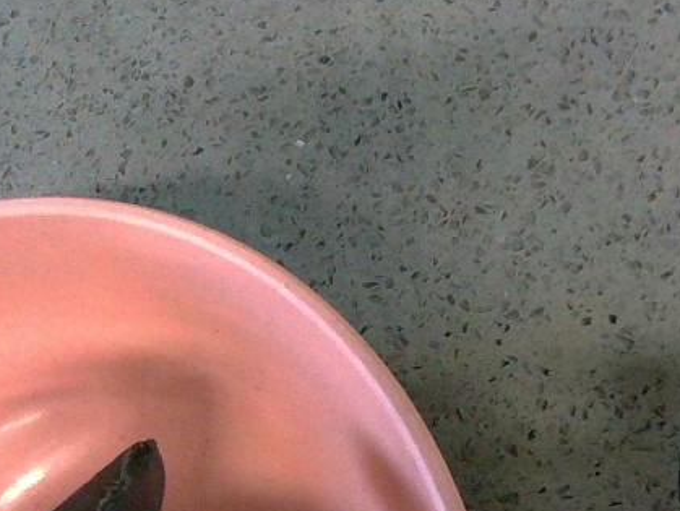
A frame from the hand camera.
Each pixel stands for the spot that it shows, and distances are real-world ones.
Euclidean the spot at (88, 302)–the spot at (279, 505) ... 5.3 centimetres
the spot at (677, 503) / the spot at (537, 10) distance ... 11.1 centimetres
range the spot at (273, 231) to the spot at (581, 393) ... 7.4 centimetres
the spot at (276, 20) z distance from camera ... 16.8 centimetres
